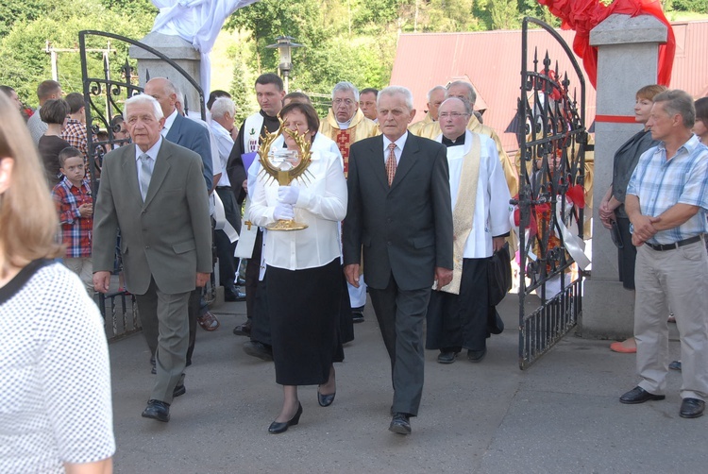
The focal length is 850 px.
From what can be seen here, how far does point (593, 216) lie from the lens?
6621 millimetres

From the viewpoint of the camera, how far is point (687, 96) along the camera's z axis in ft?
15.7

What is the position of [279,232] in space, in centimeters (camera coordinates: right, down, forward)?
(-41, -2, 473)

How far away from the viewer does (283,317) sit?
4.73 m

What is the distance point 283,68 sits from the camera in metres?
20.4

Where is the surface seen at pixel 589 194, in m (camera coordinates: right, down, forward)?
(2.08, -0.38, 7.50)

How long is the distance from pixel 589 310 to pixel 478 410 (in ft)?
6.25

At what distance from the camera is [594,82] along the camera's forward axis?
7.03 metres

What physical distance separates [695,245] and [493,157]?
1.81 m

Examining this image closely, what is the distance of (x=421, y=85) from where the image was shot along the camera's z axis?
37594 mm

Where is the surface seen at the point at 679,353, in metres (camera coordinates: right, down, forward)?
(2.33, 0.83, 6.08)

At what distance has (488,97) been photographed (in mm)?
37188

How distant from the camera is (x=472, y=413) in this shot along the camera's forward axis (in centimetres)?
505

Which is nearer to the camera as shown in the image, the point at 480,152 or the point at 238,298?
the point at 480,152

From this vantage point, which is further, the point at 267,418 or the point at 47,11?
the point at 47,11

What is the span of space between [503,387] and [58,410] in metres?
4.11

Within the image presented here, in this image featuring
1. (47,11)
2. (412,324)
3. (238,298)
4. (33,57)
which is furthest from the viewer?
(47,11)

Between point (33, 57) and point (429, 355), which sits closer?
point (429, 355)

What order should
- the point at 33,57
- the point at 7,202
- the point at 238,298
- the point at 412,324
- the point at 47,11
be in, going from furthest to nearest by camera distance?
the point at 47,11
the point at 33,57
the point at 238,298
the point at 412,324
the point at 7,202

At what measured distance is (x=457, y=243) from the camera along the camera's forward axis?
245 inches

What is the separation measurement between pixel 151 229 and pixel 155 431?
116cm

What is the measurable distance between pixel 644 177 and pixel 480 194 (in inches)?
58.4

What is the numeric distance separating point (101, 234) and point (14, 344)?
11.2 ft
